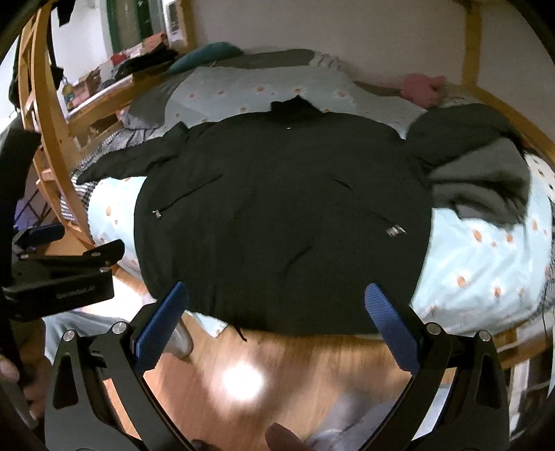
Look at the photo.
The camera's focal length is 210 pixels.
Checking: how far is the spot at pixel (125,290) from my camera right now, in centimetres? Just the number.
104
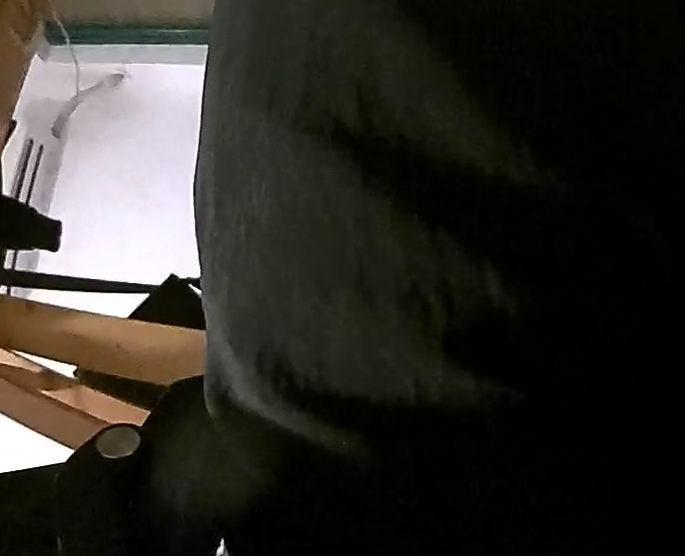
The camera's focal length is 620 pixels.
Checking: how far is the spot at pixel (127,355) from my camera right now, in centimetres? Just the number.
96
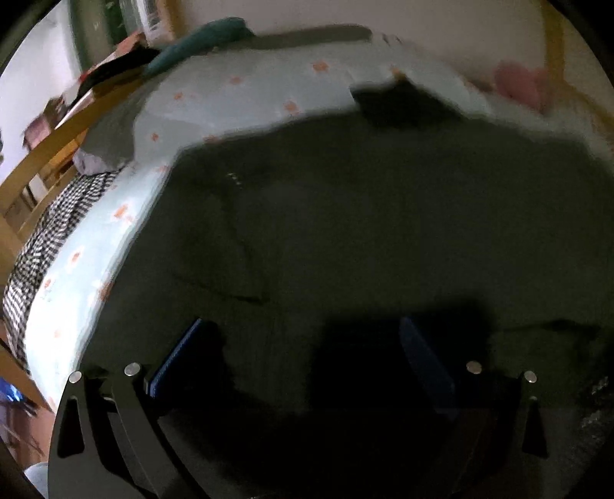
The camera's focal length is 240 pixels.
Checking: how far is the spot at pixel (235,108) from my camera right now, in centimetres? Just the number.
31
